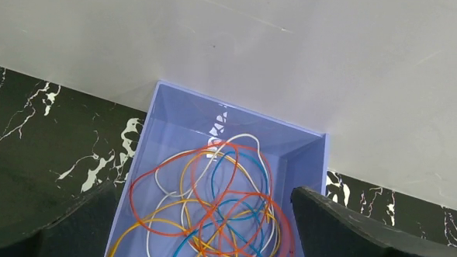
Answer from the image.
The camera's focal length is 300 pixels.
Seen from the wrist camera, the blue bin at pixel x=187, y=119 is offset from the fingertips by 0.022 m left.
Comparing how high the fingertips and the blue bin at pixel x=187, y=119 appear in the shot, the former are lower.
